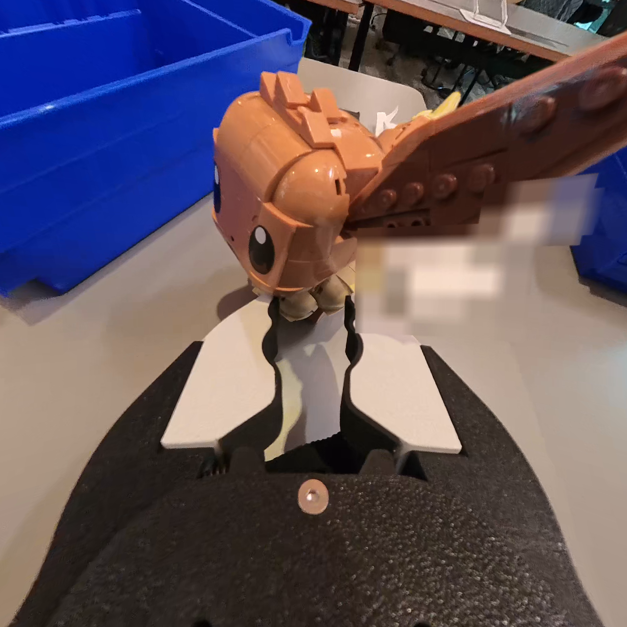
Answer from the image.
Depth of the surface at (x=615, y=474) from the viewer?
19.7 centimetres.

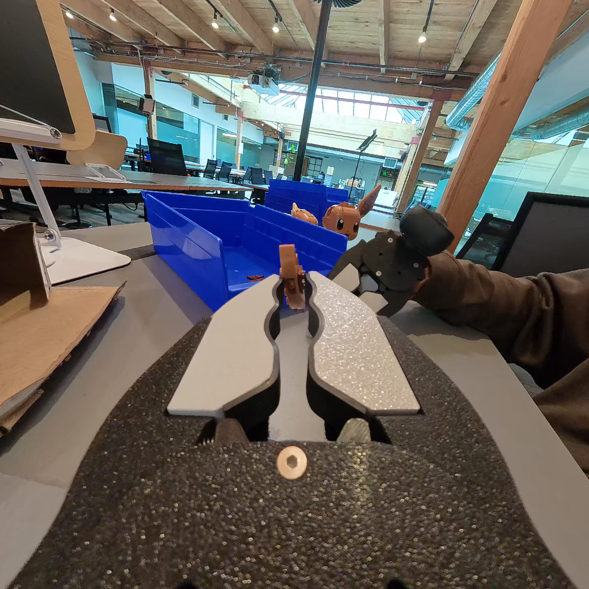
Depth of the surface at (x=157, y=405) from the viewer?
6.4 centimetres.

